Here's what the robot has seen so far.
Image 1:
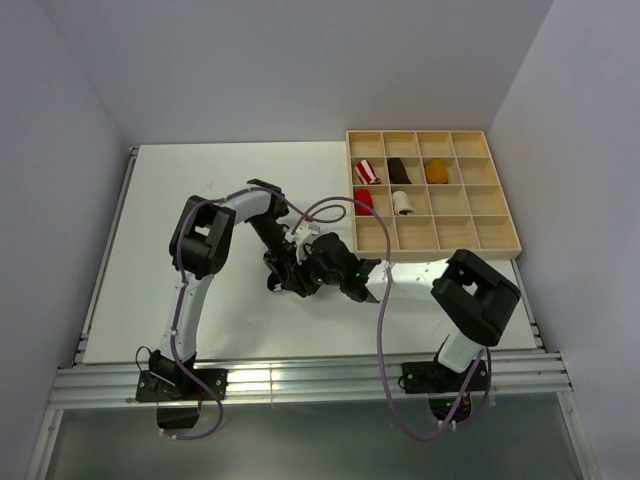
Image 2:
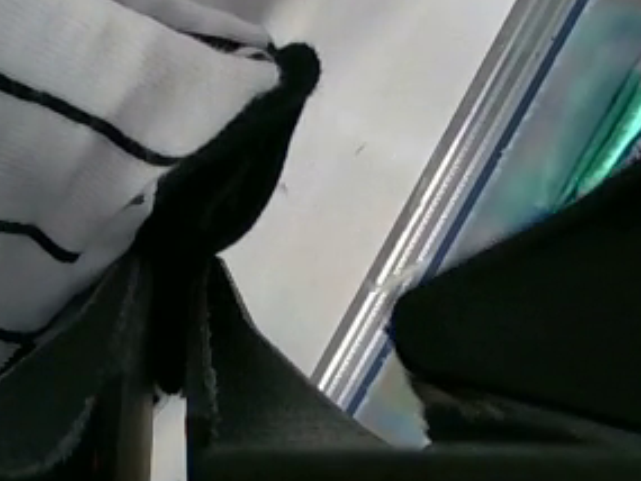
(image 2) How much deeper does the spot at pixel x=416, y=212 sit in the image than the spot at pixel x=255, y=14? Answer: The spot at pixel x=416, y=212 is farther by 18.2cm.
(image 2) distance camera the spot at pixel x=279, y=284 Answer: Approximately 24.3cm.
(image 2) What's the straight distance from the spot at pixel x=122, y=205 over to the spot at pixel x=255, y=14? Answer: It's about 4.4cm.
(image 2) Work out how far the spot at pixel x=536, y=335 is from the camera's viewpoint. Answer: Roughly 11.7cm from the viewpoint.
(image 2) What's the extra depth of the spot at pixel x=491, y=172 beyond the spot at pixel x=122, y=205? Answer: 26.0cm behind.
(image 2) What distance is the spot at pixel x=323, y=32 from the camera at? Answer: The camera is 17.7cm from the spot at pixel x=323, y=32.
